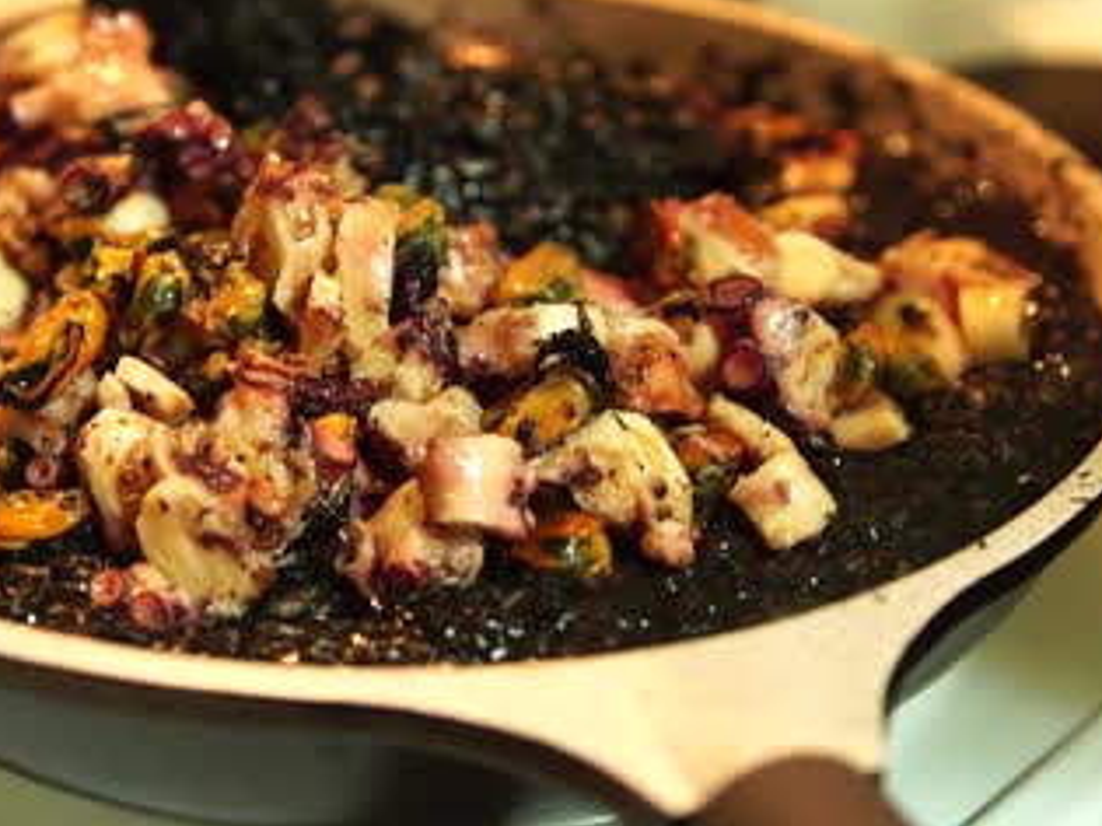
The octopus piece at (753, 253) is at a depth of 52.4 cm.
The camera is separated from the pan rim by 41.4 cm.
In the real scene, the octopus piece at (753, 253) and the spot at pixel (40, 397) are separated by 13.9 cm, point to point.
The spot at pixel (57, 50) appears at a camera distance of 56.6 cm.
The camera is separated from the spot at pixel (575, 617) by 45.9 cm.
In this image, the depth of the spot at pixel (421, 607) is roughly 46.2 cm.
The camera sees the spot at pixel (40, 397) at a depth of 49.1 cm.
